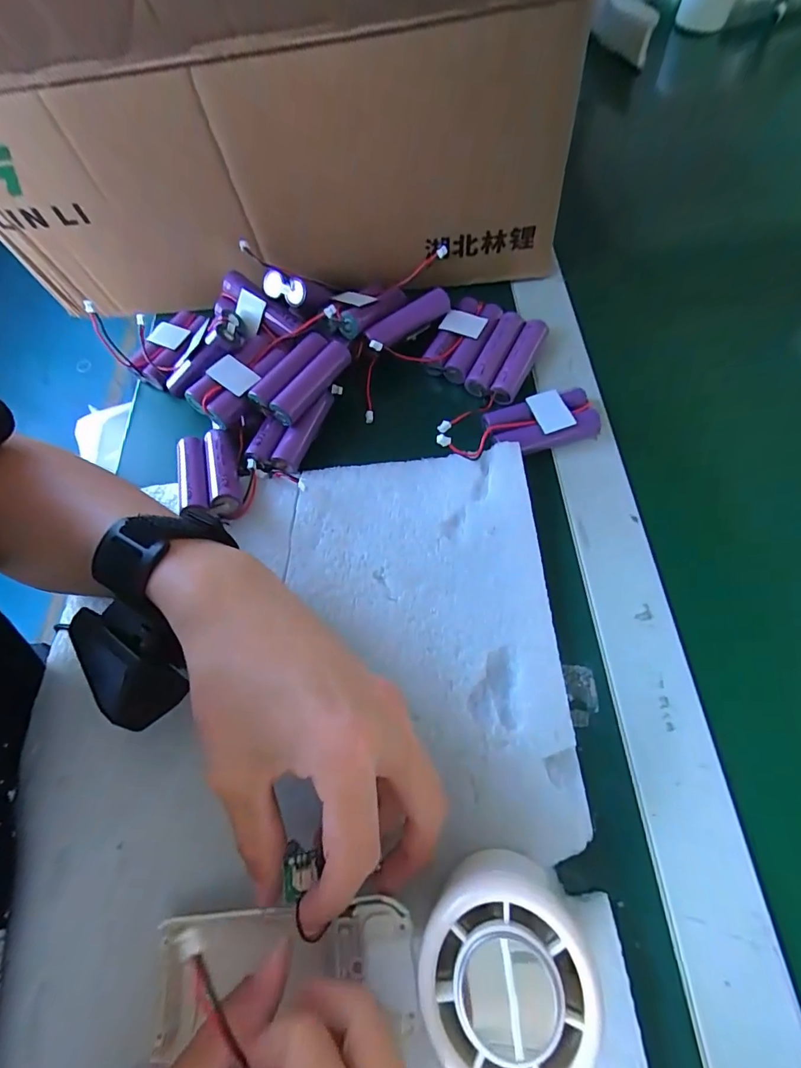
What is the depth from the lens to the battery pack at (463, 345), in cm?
33.4
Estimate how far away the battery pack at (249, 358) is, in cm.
31.0
